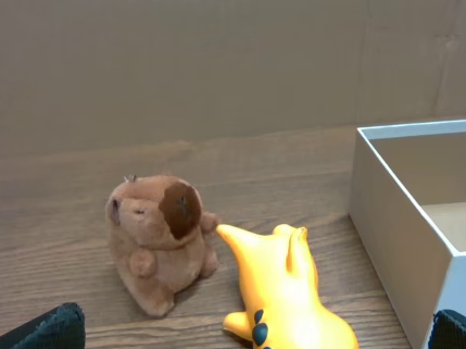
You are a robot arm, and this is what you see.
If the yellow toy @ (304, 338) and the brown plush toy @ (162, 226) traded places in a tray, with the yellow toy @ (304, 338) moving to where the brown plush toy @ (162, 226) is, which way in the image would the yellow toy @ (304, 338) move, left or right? left
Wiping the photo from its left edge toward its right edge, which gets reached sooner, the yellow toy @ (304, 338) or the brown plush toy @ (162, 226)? the brown plush toy
